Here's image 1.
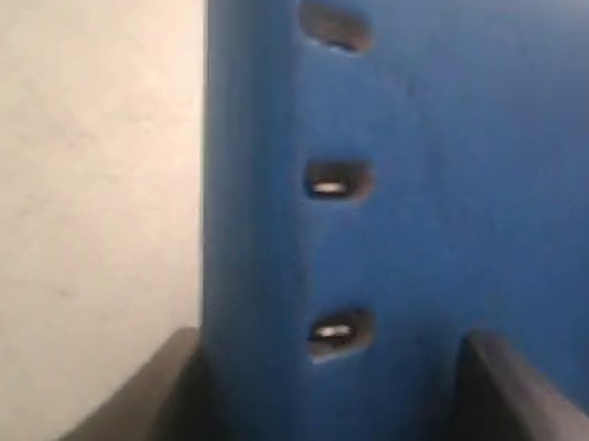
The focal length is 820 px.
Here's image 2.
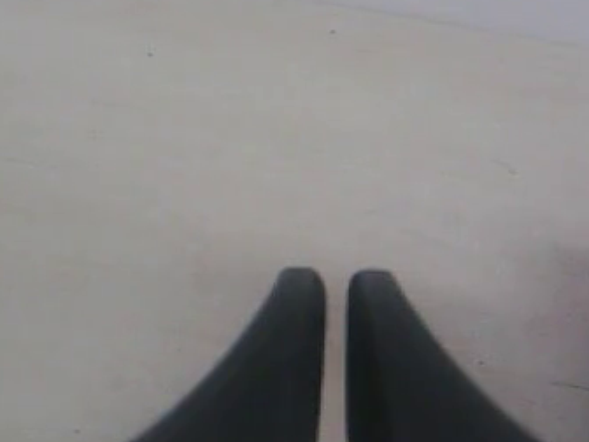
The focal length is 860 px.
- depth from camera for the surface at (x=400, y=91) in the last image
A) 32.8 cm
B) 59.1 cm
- B) 59.1 cm
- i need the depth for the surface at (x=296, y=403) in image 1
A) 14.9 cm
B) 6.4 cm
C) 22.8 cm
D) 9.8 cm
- D) 9.8 cm
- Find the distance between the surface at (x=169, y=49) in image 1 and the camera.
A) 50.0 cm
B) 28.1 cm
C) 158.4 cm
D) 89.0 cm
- B) 28.1 cm
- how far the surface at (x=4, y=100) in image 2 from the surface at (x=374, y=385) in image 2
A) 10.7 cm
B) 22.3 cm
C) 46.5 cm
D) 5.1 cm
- C) 46.5 cm
